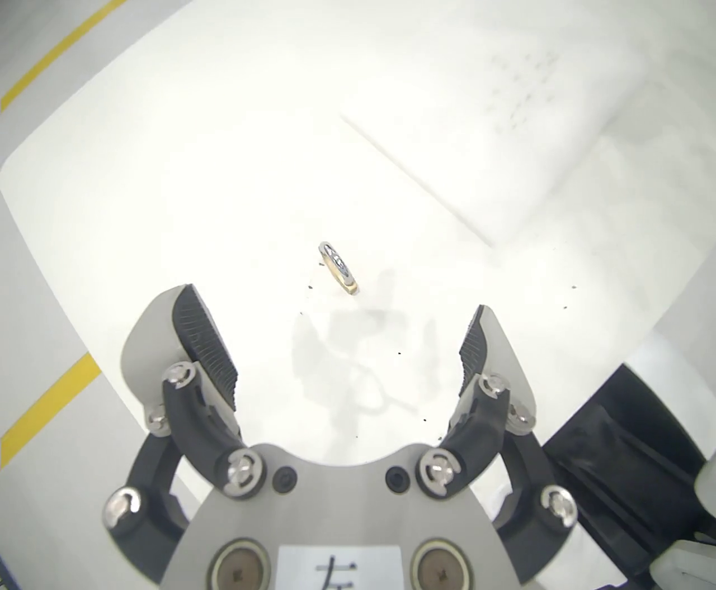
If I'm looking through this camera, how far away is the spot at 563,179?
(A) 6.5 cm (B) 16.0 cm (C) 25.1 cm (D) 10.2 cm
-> C
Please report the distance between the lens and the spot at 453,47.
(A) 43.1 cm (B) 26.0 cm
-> B
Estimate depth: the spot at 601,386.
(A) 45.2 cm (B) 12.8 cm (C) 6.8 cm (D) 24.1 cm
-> D
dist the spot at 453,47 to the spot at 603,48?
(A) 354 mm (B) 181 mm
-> B
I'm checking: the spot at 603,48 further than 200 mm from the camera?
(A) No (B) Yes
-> B
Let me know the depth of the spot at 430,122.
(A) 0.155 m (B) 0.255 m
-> B
